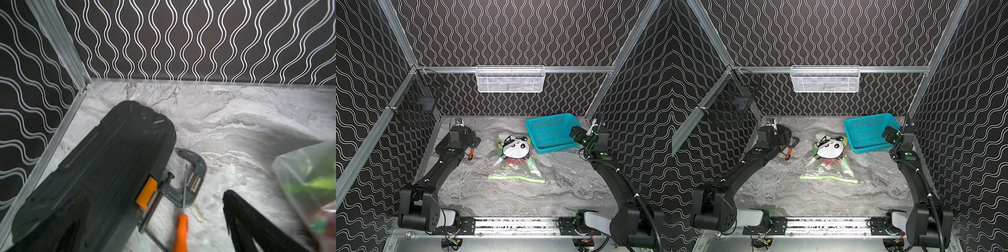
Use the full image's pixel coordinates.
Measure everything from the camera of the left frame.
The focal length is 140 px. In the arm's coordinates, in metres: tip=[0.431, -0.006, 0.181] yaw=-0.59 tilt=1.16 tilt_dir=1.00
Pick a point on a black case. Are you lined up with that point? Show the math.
Black case: pixel (100, 164)
Where the gripper would land, going straight down: (160, 226)
Offset right in the image ≈ -0.091 m
Offset up in the image ≈ 0.068 m
Image right, in the arm's axes = (cos(yaw), sin(yaw)) = (cos(-0.59), sin(-0.59)) = (0.831, -0.556)
Image up, in the arm's axes = (-sin(yaw), cos(yaw)) = (0.556, 0.831)
Move = offset right × image right + offset up × image up = -0.091 × (0.831, -0.556) + 0.068 × (0.556, 0.831) = (-0.038, 0.107) m
Target = tip + move = (0.431, -0.006) + (-0.038, 0.107) = (0.393, 0.101) m
Distance to move = √((-0.038)² + 0.107²) = 0.114 m
Lined up (within 0.02 m)? 0.114 ≥ 0.02, so no
